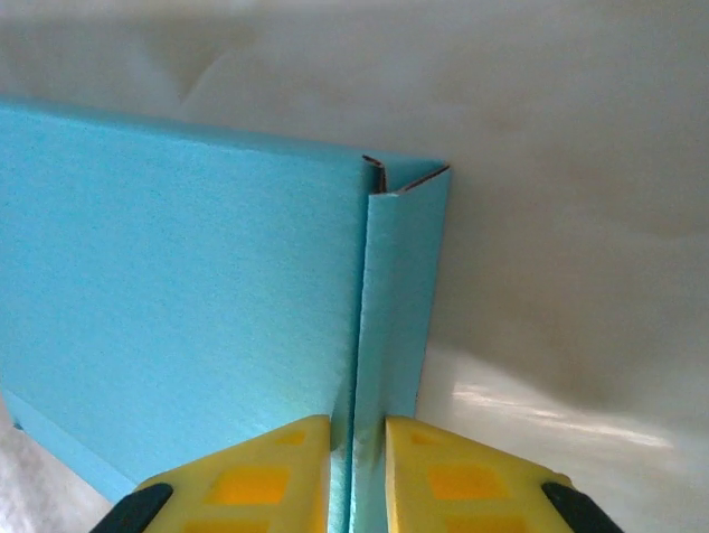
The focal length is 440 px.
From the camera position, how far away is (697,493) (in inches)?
3.34

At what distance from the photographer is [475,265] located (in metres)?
0.095

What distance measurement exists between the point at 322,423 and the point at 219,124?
0.084 m

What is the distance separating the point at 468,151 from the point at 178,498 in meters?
0.078

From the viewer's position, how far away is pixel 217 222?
91 millimetres

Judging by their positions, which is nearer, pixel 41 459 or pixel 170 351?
pixel 170 351

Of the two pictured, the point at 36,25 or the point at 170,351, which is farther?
the point at 36,25

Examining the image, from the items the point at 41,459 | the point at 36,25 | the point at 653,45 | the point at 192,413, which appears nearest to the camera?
the point at 653,45

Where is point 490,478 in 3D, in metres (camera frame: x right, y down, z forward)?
(0.021, 0.033, 0.067)

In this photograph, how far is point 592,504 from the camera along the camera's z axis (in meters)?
0.059

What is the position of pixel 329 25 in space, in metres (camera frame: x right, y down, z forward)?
(-0.005, -0.052, 0.095)

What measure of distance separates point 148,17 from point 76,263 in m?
0.074

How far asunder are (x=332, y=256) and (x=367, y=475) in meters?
0.048

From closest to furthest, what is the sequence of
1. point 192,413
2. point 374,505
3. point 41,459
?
point 374,505 < point 192,413 < point 41,459

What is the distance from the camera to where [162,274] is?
108mm

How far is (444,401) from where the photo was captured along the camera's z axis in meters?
0.110

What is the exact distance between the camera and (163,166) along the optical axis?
9.5 centimetres

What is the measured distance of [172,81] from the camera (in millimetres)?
126

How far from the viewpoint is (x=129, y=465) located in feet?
0.515

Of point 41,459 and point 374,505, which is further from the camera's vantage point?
point 41,459

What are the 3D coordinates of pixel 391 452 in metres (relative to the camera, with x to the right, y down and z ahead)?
(0.006, 0.032, 0.075)

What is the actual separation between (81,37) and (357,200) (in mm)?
130

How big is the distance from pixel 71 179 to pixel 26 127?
24 millimetres
